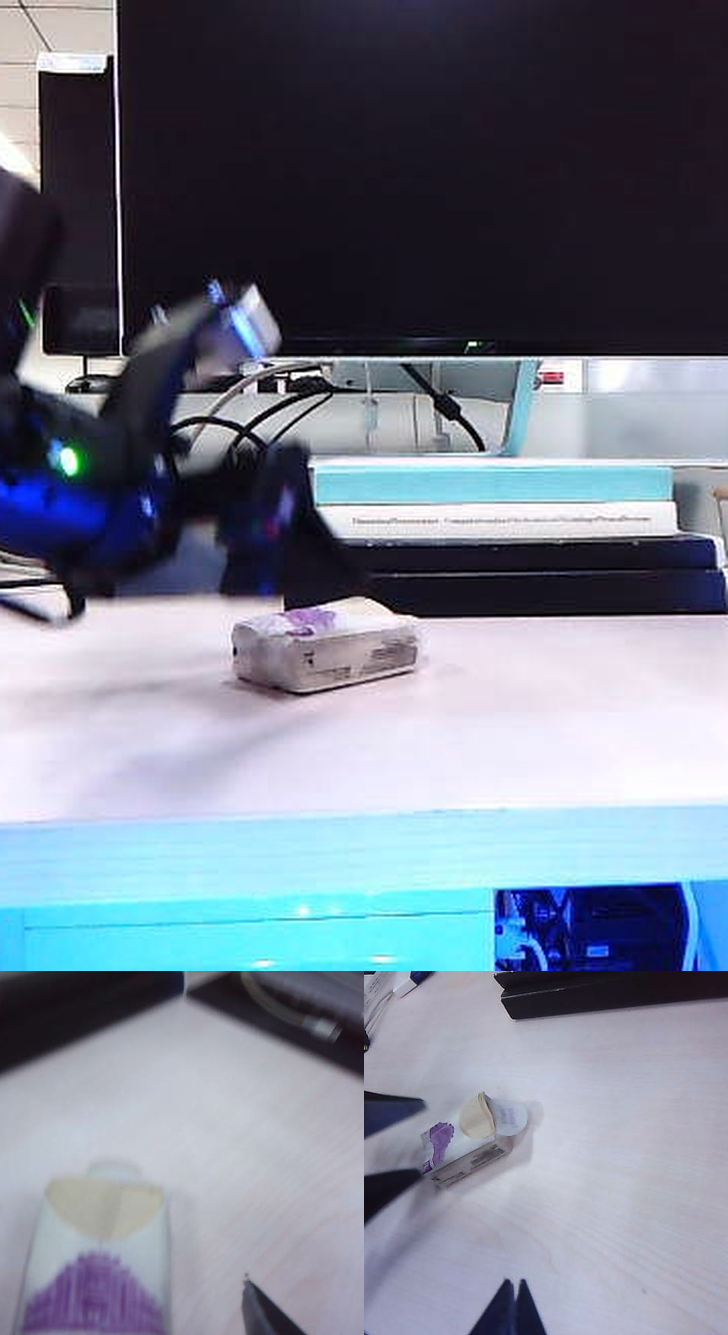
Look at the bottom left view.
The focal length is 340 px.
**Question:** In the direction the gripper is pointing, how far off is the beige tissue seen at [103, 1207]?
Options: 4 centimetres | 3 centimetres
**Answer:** 4 centimetres

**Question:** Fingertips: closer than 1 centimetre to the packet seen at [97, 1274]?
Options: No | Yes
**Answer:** No

